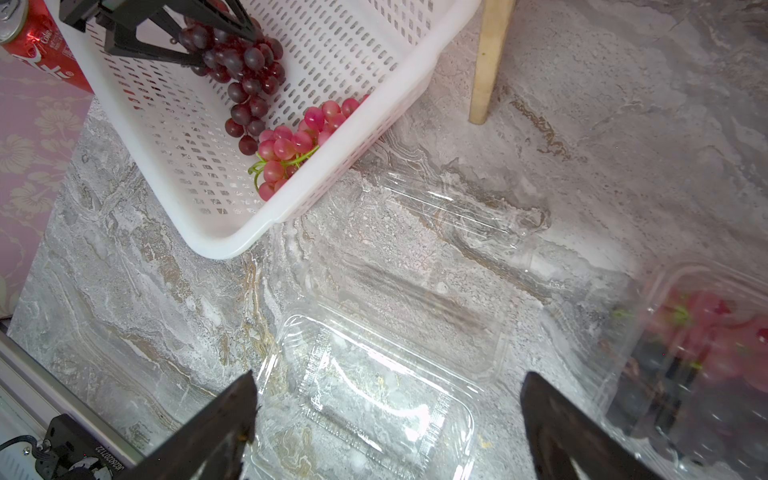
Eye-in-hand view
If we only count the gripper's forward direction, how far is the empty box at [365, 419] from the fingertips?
~9.6 centimetres.
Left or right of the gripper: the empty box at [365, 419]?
Left.
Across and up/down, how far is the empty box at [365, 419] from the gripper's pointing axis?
Left: 1.9 centimetres, down: 17.7 centimetres.
